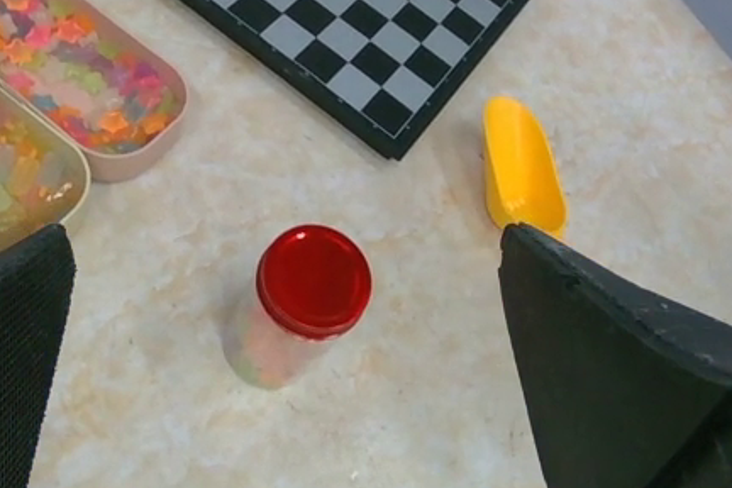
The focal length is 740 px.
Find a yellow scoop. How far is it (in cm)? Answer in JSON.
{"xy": [521, 190], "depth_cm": 58.4}
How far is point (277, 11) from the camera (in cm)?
63.8
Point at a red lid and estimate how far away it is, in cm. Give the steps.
Location: (312, 278)
Edge pixels: (262, 256), (364, 306)
Span in the image = sqrt((364 - 262)^2 + (306 - 256)^2) = 114 px
Real span ≈ 6.2 cm
Distance = focal length * real span / span in the image = 740 * 6.2 / 114 = 40.2 cm
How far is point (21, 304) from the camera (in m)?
0.119
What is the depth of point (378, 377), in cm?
51.0
